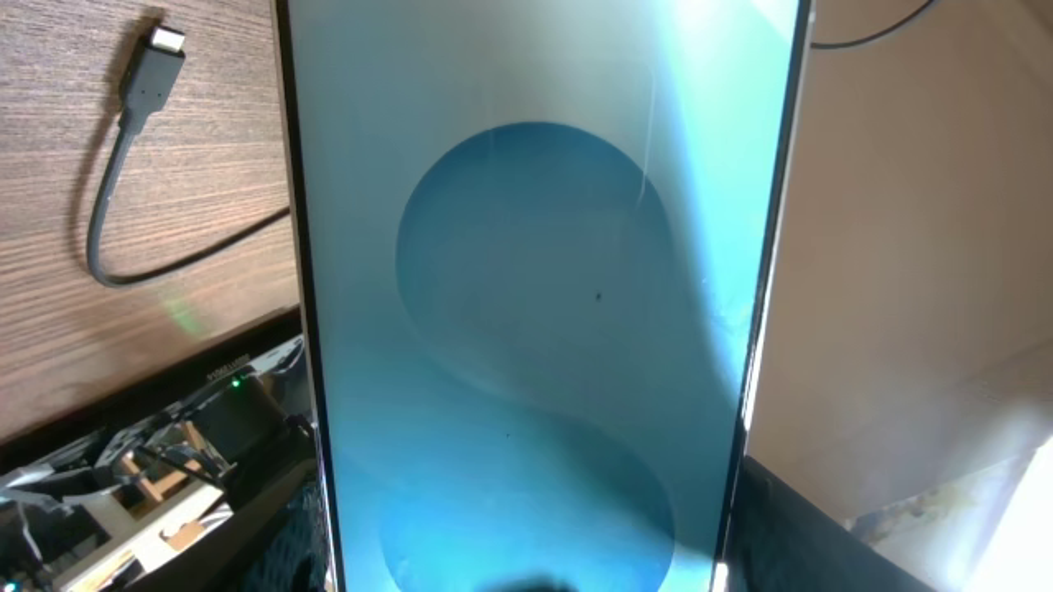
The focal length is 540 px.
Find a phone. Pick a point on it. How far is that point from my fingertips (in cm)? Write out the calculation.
Where the fingertips would meet: at (522, 486), depth ≈ 9.5 cm
Phone: at (538, 142), depth ≈ 7.1 cm
Ahead = object depth - fingertip depth = 7.1 - 9.5 = -2.4 cm
Right of the fingertips ≈ 0.2 cm
Down from the fingertips ≈ -5.5 cm
Straight-line distance = √(ahead² + right² + down²) = √((-2.4)² + 0.2² + (-5.5)²) = 6.0 cm
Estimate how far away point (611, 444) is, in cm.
8.5
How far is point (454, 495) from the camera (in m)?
0.088
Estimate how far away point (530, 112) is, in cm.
7.0
